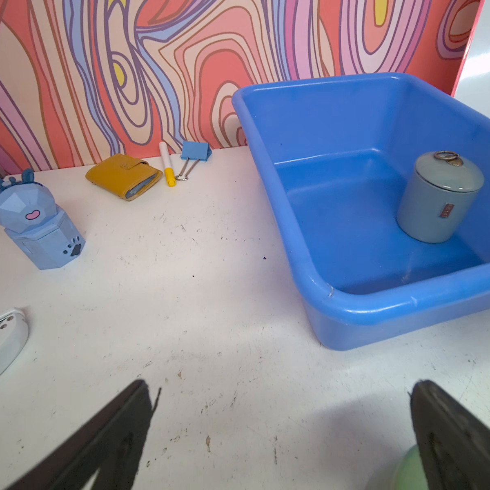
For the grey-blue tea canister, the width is 3.1 inches.
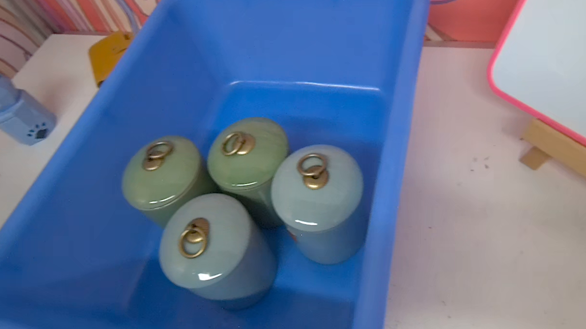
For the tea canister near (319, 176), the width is 2.8 inches.
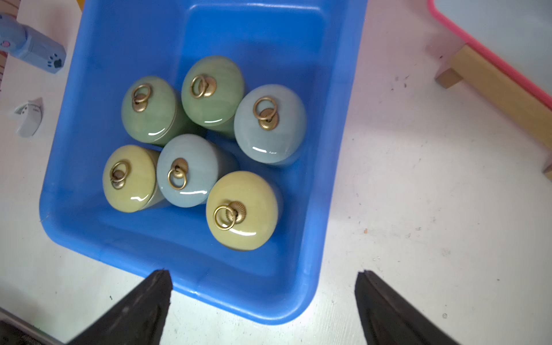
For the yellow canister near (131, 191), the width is 2.6 inches.
